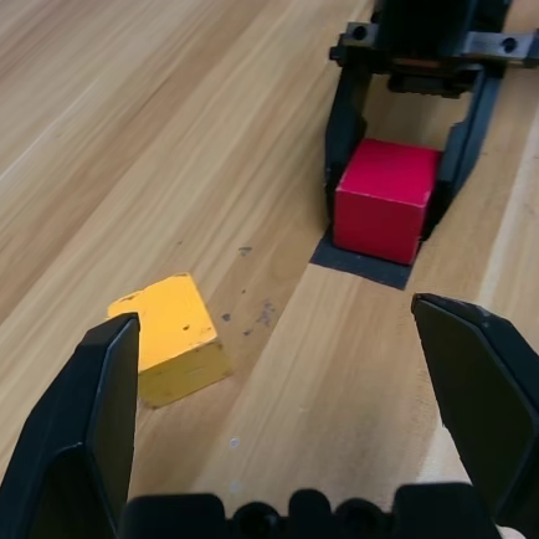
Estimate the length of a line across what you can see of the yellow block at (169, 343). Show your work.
True size: about 5.0 cm
Edges: (146, 288), (190, 392)
Size in pixels = sqrt((190 - 146)^2 + (392 - 288)^2) = 113 px
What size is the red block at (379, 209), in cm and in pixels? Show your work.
True size: about 5.3 cm
Edges: (368, 253), (396, 144)
Size in pixels = sqrt((396 - 368)^2 + (253 - 144)^2) = 113 px
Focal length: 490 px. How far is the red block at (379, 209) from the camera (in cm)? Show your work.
Distance from the camera = focal length * true size / size in pixels = 490 * 5.3 / 113 = 23.0 cm
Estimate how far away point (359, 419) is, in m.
0.205
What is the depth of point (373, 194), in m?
0.218
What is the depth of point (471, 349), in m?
0.095
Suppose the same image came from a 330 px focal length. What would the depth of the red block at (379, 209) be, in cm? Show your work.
Distance from the camera = focal length * true size / size in pixels = 330 * 5.3 / 113 = 15.5 cm
